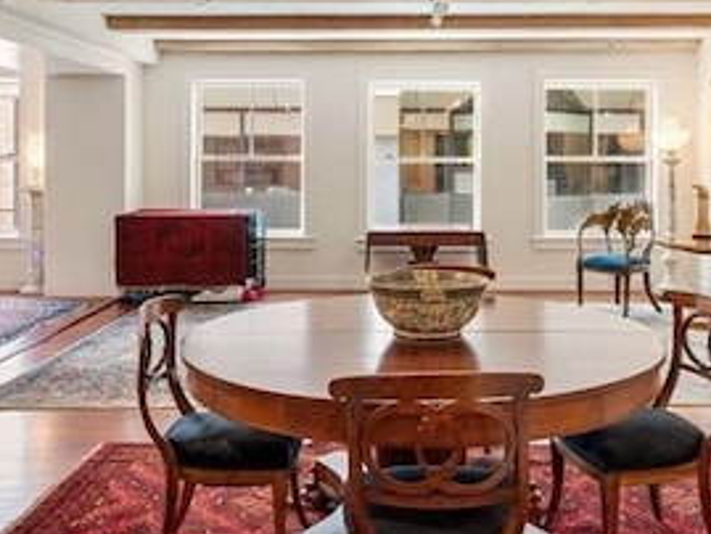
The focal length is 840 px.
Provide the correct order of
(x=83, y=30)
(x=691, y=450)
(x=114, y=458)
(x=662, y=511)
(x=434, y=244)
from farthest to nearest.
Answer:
(x=434, y=244) → (x=83, y=30) → (x=114, y=458) → (x=662, y=511) → (x=691, y=450)

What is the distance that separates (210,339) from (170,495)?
468 millimetres

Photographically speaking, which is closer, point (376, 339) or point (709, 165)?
point (376, 339)

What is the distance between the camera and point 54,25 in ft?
19.2

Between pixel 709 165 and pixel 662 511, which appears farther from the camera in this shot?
pixel 709 165

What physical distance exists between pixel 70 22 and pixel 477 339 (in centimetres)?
475

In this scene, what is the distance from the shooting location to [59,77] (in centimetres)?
753

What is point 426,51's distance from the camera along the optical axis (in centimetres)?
803

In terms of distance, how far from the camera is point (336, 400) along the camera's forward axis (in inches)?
78.8

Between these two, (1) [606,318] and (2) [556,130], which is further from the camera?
(2) [556,130]

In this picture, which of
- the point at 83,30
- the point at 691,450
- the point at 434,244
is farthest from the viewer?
the point at 434,244

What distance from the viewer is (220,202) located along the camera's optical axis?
334 inches

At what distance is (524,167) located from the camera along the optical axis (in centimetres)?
819

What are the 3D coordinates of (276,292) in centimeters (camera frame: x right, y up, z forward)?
(-76, -21, 812)

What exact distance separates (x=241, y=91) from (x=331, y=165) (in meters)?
1.19

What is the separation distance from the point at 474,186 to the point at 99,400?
4.77 meters

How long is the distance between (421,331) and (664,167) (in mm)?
6310

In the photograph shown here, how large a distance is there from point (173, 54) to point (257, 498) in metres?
5.83

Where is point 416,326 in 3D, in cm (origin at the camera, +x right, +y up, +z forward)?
(19, -18, 267)

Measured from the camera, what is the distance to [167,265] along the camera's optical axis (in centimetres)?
727

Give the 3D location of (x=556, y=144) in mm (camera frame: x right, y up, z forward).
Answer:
(1996, 1240, 8248)

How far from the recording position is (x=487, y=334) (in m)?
2.81

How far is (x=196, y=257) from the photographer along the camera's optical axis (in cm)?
728
